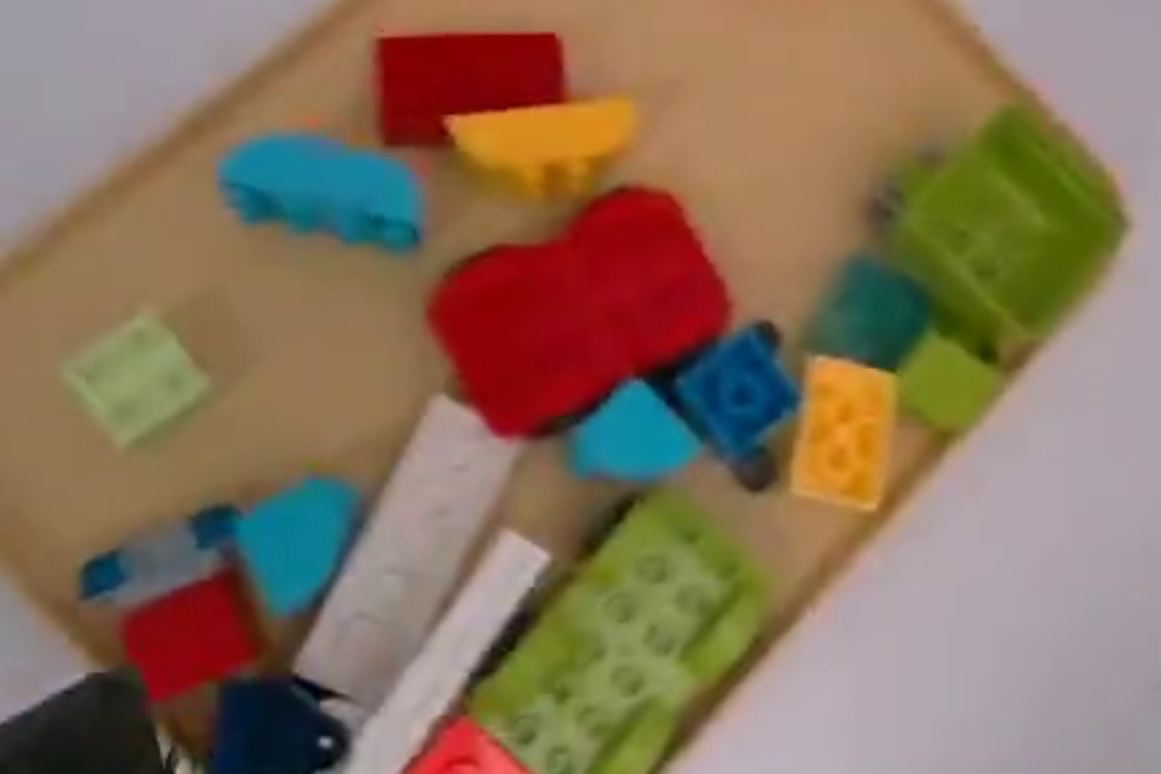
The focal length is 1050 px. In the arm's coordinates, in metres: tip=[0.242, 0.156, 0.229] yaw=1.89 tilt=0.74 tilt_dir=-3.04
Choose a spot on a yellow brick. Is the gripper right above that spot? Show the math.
Yellow brick: pixel (842, 436)
Where the gripper would land: (520, 652)
Error right in the picture ~ 0.107 m
Error up in the picture ~ 0.070 m
Picture right, in the arm's axes = (cos(yaw), sin(yaw)) = (cos(1.89), sin(1.89)) = (-0.314, 0.949)
Picture up, in the arm's axes = (-sin(yaw), cos(yaw)) = (-0.949, -0.314)
Move = error right * picture right + error up * picture up = 0.107 * (-0.314, 0.949) + 0.070 * (-0.949, -0.314) = (-0.100, 0.080) m
Target = tip + move = (0.242, 0.156) + (-0.100, 0.080) = (0.142, 0.236) m
Length of the move = sqrt((-0.100)**2 + 0.080**2) = 0.128 m
Lined up (within 0.02 m)? 0.128 >= 0.02, so no
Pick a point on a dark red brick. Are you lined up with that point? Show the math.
Dark red brick: pixel (473, 89)
Where the gripper would land: (520, 652)
Error right in the picture ~ -0.022 m
Error up in the picture ~ 0.183 m
Picture right, in the arm's axes = (cos(yaw), sin(yaw)) = (cos(1.89), sin(1.89)) = (-0.314, 0.949)
Picture up, in the arm's axes = (-sin(yaw), cos(yaw)) = (-0.949, -0.314)
Move = error right * picture right + error up * picture up = -0.022 * (-0.314, 0.949) + 0.183 * (-0.949, -0.314) = (-0.167, -0.078) m
Target = tip + move = (0.242, 0.156) + (-0.167, -0.078) = (0.075, 0.078) m
Length of the move = sqrt((-0.167)**2 + (-0.078)**2) = 0.184 m
Lined up (within 0.02 m)? 0.184 >= 0.02, so no
